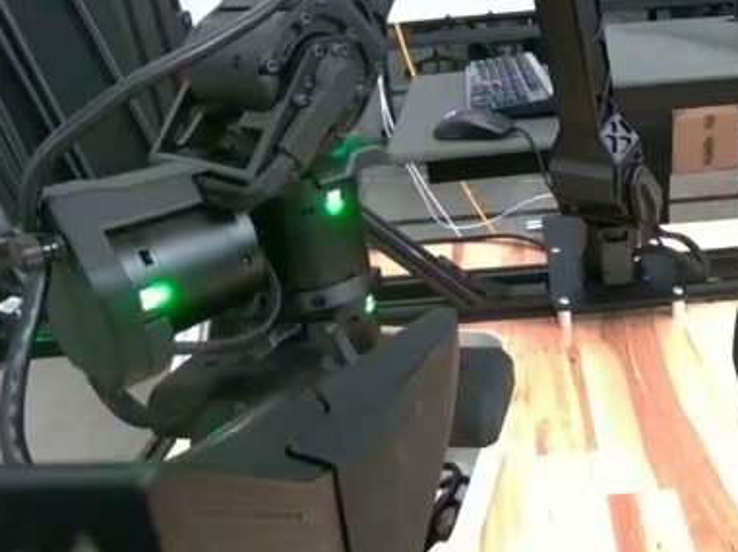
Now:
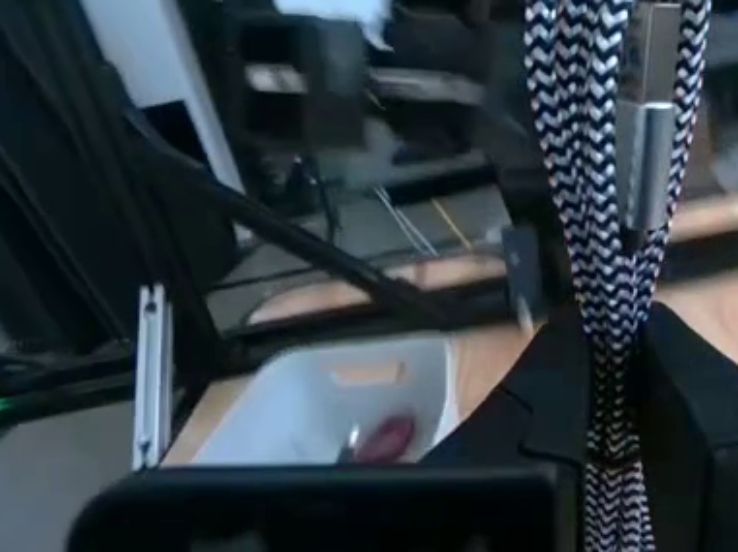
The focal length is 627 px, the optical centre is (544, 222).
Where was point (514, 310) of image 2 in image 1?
[554, 307]
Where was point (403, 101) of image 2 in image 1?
moved
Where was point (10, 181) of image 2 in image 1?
[45, 104]
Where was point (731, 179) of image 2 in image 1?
out of view
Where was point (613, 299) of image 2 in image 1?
moved
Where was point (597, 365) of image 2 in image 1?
on the gripper
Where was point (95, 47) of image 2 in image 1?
out of view
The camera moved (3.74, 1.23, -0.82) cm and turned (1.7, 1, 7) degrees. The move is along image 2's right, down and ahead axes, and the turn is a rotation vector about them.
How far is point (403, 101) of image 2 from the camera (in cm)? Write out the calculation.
Match in image 1: it moved, so can't triangulate
Depth by eye ≈ 30.8 cm
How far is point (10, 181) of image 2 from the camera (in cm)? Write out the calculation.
Match in image 1: (45, 104)
Lens distortion: too large to triangulate
Depth by eye ≈ 205.4 cm
